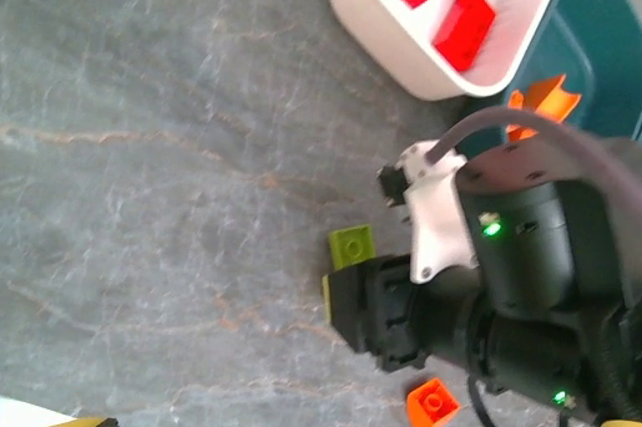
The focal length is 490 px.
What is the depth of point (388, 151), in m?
0.39
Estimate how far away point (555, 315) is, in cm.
19.1
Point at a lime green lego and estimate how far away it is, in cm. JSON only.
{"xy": [350, 244], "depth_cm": 36.2}
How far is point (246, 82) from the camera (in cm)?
32.8
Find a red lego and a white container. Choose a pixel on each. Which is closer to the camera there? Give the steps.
Red lego: pixel (459, 39), depth ≈ 40.1 cm
White container: pixel (395, 32), depth ≈ 33.0 cm
Depths: 33.0 < 40.1
Answer: white container
